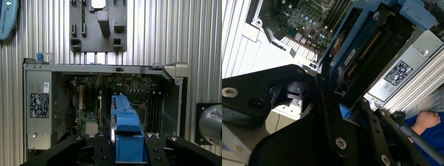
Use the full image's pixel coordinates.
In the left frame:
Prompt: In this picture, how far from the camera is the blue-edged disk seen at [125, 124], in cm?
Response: about 10.4 centimeters

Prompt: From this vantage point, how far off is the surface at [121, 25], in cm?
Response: about 45.5 centimeters

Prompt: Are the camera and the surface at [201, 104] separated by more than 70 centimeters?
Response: no

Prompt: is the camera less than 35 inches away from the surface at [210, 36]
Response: yes

